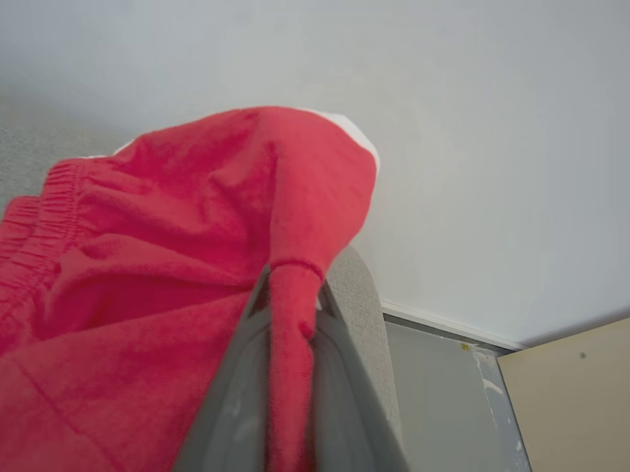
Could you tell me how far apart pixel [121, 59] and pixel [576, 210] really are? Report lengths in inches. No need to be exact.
23 inches
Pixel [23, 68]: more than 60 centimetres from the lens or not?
no
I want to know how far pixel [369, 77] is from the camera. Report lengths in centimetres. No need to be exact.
31 centimetres
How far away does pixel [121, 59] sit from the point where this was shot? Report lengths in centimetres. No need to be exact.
29 centimetres
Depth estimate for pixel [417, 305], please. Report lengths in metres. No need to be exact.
0.66 metres
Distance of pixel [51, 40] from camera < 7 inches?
no
